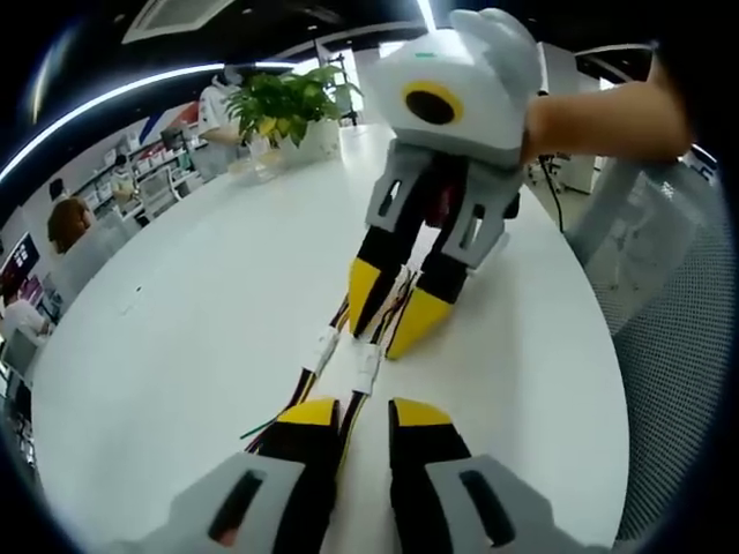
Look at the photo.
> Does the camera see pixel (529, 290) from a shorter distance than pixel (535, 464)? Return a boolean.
false
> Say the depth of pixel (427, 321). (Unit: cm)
13.3 cm
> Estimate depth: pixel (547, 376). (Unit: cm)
11.7 cm
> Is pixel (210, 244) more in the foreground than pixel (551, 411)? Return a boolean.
false
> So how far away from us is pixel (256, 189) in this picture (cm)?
51.9 cm
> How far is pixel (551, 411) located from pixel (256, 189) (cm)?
64.5 cm
